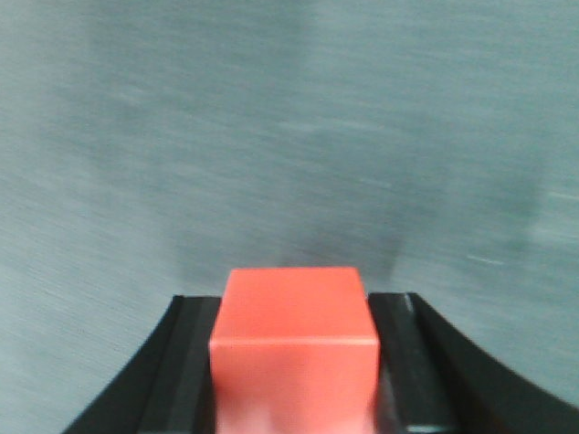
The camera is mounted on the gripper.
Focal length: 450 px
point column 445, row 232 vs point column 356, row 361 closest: point column 356, row 361
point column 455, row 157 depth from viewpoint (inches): 4.6
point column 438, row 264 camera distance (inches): 5.2
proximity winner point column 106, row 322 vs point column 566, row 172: point column 566, row 172
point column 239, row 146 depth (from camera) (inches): 5.2
